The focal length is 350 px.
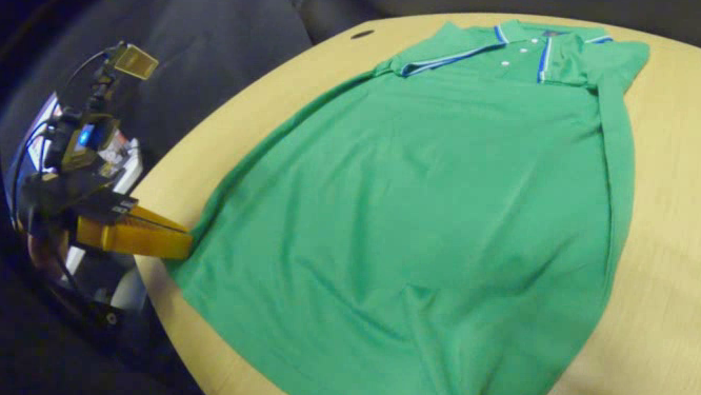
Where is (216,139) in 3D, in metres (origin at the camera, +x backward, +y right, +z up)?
(-0.503, -0.222, 0.113)

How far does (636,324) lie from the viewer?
3.67 inches

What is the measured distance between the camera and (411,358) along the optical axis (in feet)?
0.445

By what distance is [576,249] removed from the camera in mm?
133

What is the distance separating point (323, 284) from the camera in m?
0.190

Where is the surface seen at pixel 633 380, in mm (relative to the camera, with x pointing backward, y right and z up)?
(-77, 108, -80)

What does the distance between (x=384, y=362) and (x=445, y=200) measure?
4.34 inches

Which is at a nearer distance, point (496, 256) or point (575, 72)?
point (496, 256)

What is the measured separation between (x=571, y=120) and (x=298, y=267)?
22.5 cm

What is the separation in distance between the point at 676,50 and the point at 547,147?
1.227ft

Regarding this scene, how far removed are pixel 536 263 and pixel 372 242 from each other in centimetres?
9.4

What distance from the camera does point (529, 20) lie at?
17.15 inches

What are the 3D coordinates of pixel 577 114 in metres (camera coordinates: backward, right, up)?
(-0.210, 0.163, 0.084)

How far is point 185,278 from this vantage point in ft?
0.895

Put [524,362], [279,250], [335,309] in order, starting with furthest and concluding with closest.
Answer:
[279,250], [335,309], [524,362]

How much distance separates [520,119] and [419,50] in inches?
9.45

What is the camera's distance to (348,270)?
188 millimetres

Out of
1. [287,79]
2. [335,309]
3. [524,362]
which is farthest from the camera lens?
[287,79]

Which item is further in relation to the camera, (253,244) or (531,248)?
(253,244)

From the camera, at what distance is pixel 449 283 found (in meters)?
0.152

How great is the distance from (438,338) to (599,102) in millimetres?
233

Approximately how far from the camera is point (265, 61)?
0.742m

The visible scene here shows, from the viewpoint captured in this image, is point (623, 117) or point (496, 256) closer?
point (496, 256)
